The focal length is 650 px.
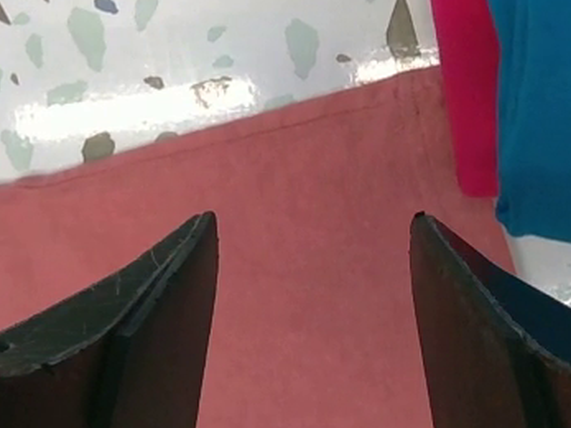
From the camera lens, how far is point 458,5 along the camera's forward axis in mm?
196

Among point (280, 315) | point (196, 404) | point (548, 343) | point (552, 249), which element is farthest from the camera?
point (280, 315)

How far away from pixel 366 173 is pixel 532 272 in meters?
0.070

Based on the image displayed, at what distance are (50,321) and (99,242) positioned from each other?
0.200m

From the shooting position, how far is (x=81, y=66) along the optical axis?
0.880ft

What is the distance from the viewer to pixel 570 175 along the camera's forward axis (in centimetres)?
15.2

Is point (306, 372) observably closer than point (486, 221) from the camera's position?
No

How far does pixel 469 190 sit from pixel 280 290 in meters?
0.087

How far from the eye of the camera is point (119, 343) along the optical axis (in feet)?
0.265

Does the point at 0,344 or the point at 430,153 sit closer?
the point at 0,344

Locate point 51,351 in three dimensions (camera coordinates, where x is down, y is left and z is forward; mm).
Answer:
(15, 26, 75)

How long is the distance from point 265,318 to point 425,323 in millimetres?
145

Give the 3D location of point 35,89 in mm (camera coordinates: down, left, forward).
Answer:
(-53, 106, 277)

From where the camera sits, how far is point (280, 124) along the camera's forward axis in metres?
0.248

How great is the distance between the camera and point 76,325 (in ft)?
0.283

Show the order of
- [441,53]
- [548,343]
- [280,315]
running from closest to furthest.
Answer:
[548,343], [441,53], [280,315]

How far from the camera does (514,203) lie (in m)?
0.162

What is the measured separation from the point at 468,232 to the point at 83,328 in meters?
0.178

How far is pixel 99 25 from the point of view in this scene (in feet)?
0.860

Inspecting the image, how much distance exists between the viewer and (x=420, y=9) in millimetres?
225

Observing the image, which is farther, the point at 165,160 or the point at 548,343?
the point at 165,160

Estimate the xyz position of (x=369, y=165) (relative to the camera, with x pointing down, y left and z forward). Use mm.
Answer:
(-18, -32, 242)

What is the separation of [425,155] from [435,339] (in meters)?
0.126
